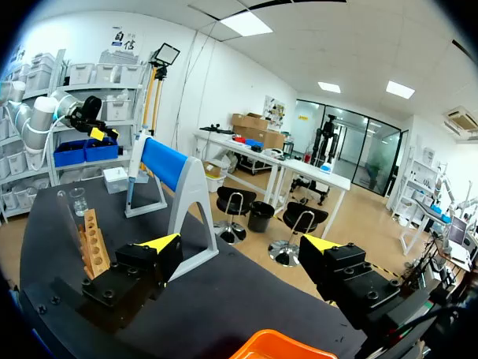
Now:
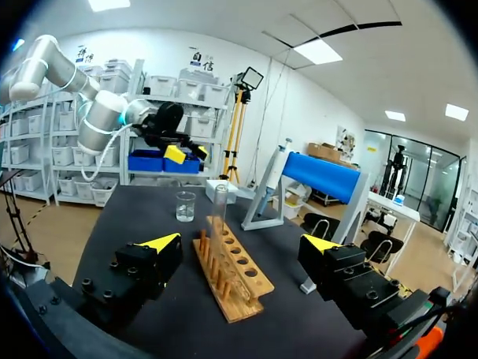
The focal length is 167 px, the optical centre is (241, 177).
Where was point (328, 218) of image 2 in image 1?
[242, 191]
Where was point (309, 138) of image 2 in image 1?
[234, 109]
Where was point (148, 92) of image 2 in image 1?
[68, 82]
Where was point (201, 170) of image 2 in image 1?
[121, 153]
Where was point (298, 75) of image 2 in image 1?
[225, 47]
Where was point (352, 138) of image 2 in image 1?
[281, 107]
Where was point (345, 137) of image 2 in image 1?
[273, 107]
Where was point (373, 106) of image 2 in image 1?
[306, 77]
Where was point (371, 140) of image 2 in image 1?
[303, 109]
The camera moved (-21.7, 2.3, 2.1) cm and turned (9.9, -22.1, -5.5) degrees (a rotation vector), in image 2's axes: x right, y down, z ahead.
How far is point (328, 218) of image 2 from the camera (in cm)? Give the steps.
Match in image 1: (242, 191)
Lens distortion: too large to triangulate
Estimated depth: about 113.4 cm
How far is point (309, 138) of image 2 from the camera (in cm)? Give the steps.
Match in image 1: (234, 109)
Lens distortion: too large to triangulate
Estimated depth: about 338.2 cm
